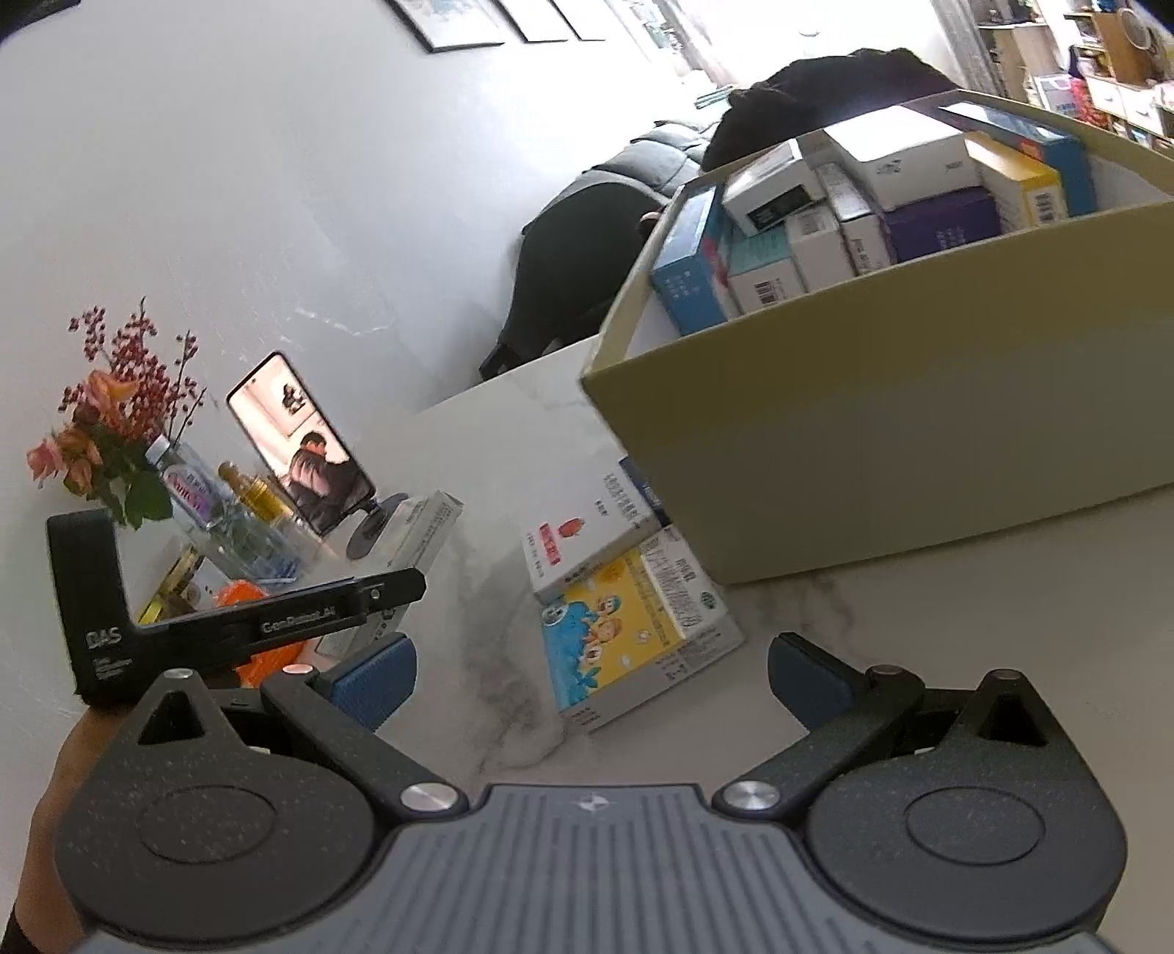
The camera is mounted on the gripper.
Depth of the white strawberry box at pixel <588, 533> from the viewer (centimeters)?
27.1cm.
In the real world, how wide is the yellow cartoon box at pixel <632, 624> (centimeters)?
7.8cm.
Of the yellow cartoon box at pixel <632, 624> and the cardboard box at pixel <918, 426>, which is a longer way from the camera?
The yellow cartoon box.
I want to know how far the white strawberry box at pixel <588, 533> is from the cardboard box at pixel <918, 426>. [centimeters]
16.6cm.
